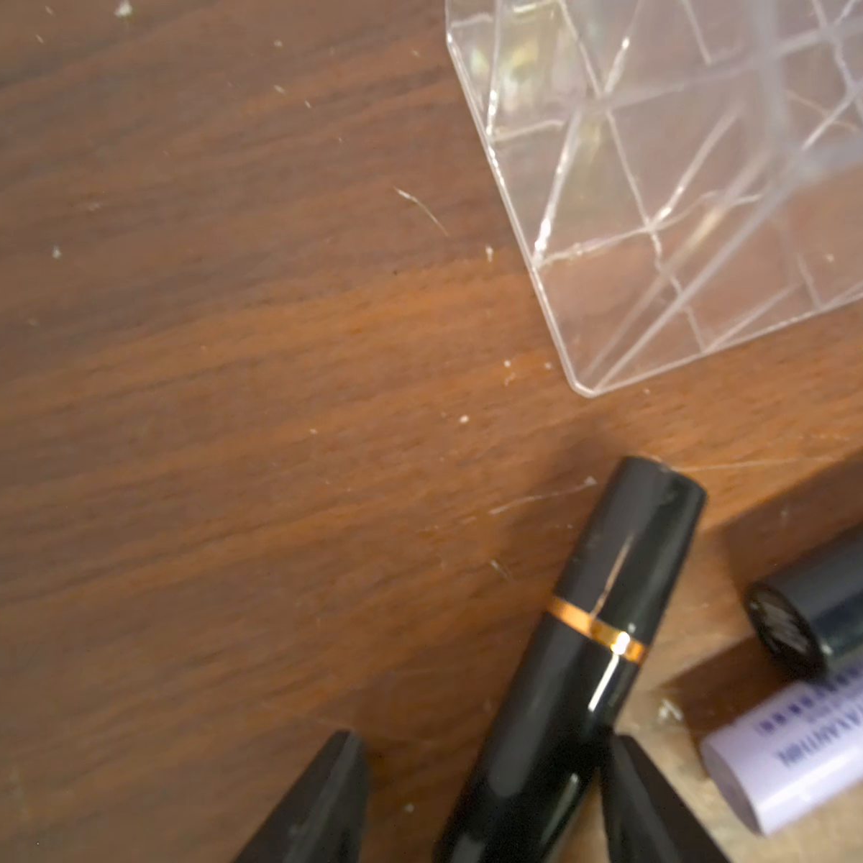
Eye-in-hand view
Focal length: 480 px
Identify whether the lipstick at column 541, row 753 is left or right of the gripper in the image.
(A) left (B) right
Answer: B
